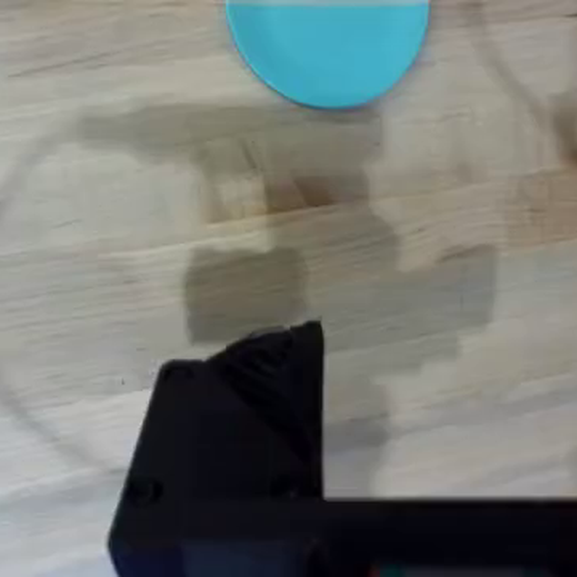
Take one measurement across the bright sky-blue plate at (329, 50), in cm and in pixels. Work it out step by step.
Actual size ≈ 10.1 cm
Edges: (239, 54), (417, 54)
Apparent size = 417 - 239 = 178 px
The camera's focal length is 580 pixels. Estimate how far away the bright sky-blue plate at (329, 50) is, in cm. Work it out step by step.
Depth = focal length × actual size / apparent size = 580 × 10.1 / 178 = 32.9 cm
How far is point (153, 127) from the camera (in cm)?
32.5
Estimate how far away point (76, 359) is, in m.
0.339
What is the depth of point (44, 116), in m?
0.314
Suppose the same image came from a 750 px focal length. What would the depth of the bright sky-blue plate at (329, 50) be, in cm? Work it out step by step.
Depth = focal length × actual size / apparent size = 750 × 10.1 / 178 = 42.6 cm
